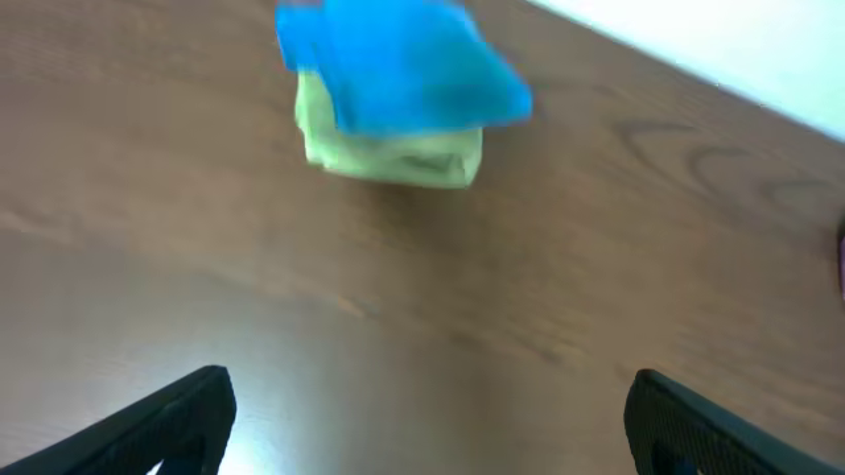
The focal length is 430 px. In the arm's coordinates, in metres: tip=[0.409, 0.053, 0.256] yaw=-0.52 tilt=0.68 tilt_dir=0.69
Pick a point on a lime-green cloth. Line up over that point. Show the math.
Lime-green cloth: pixel (427, 160)
Going straight down, the gripper lands at: (335, 333)
Offset right in the image ≈ 0.066 m
Offset up in the image ≈ 0.140 m
Image right, in the arm's axes = (cos(yaw), sin(yaw)) = (cos(-0.52), sin(-0.52)) = (0.868, -0.497)
Image up, in the arm's axes = (-sin(yaw), cos(yaw)) = (0.497, 0.868)
Move = offset right × image right + offset up × image up = 0.066 × (0.868, -0.497) + 0.140 × (0.497, 0.868) = (0.127, 0.089) m
Target = tip + move = (0.409, 0.053) + (0.127, 0.089) = (0.536, 0.142) m
Distance to move = √(0.127² + 0.089²) = 0.155 m
Lined up before moving (within 0.02 m)? 0.155 ≥ 0.02, so no
